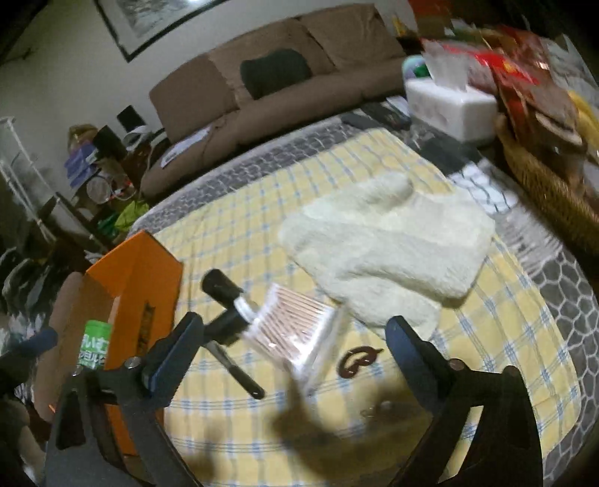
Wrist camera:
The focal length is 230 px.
Of the pair point (319, 360) and point (377, 213), the one farther out is point (377, 213).
Relative to the camera, point (152, 285) sits at a depth of 0.259m.
In the real scene, point (377, 213) and point (435, 131) are separated by 0.231m, point to point.
